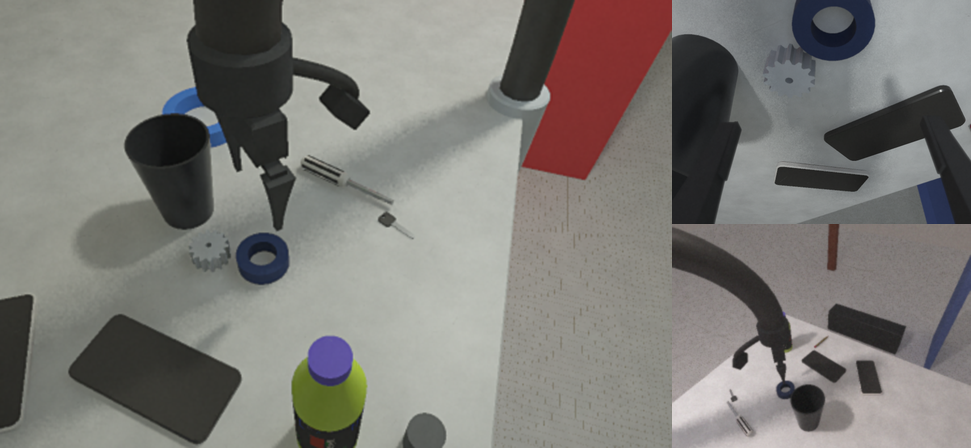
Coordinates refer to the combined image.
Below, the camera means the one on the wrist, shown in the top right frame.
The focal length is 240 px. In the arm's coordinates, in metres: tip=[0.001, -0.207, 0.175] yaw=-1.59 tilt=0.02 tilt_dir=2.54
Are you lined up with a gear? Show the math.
Gear: at (789, 68)
Spot straight below the gripper: (828, 9)
Offset right in the image ≈ -0.032 m
Offset up in the image ≈ -0.038 m
Image right, in the arm's axes = (cos(yaw), sin(yaw)) = (cos(-1.59), sin(-1.59)) = (-0.019, -1.000)
Image up, in the arm's axes = (-sin(yaw), cos(yaw)) = (1.000, -0.019)
Move = offset right · image right + offset up · image up = -0.032 · (-0.019, -1.000) + (-0.038) · (1.000, -0.019) = (-0.037, 0.033) m
Target = tip + move = (0.001, -0.207) + (-0.037, 0.033) = (-0.036, -0.174) m
Distance to move = √((-0.037)² + 0.033²) = 0.050 m
Lined up (within 0.02 m)? 0.050 ≥ 0.02, so no
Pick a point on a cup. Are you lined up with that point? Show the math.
Cup: at (690, 105)
Spot straight below the gripper: (828, 9)
Offset right in the image ≈ -0.085 m
Offset up in the image ≈ -0.022 m
Image right, in the arm's axes = (cos(yaw), sin(yaw)) = (cos(-1.59), sin(-1.59)) = (-0.019, -1.000)
Image up, in the arm's axes = (-sin(yaw), cos(yaw)) = (1.000, -0.019)
Move = offset right · image right + offset up · image up = -0.085 · (-0.019, -1.000) + (-0.022) · (1.000, -0.019) = (-0.020, 0.085) m
Target = tip + move = (0.001, -0.207) + (-0.020, 0.085) = (-0.019, -0.122) m
Distance to move = √((-0.020)² + 0.085²) = 0.087 m
Lined up (within 0.02 m)? 0.087 ≥ 0.02, so no
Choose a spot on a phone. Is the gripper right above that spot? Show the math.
Phone: at (895, 124)
Spot straight below the gripper: (828, 9)
Offset right in the image ≈ 0.072 m
Offset up in the image ≈ -0.134 m
Image right, in the arm's axes = (cos(yaw), sin(yaw)) = (cos(-1.59), sin(-1.59)) = (-0.019, -1.000)
Image up, in the arm's axes = (-sin(yaw), cos(yaw)) = (1.000, -0.019)
Move = offset right · image right + offset up · image up = 0.072 · (-0.019, -1.000) + (-0.134) · (1.000, -0.019) = (-0.135, -0.069) m
Target = tip + move = (0.001, -0.207) + (-0.135, -0.069) = (-0.134, -0.276) m
Distance to move = √((-0.135)² + (-0.069)²) = 0.152 m
Lined up (within 0.02 m)? 0.152 ≥ 0.02, so no
